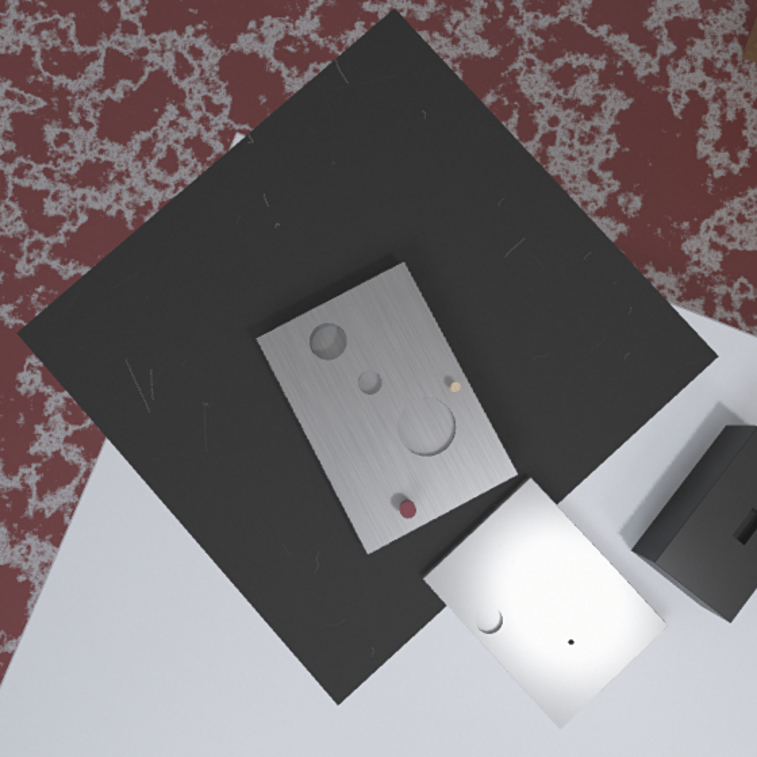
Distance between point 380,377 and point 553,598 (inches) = 7.9
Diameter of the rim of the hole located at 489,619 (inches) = 0.8
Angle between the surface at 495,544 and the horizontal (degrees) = 0
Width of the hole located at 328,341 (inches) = 1.1
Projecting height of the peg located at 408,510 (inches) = 0.5
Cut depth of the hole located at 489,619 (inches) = 0.2
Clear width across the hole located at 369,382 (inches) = 0.7
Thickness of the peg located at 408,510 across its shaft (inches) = 0.4
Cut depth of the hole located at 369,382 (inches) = 0.3
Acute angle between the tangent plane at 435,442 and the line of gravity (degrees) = 89
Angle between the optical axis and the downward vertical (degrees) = 4
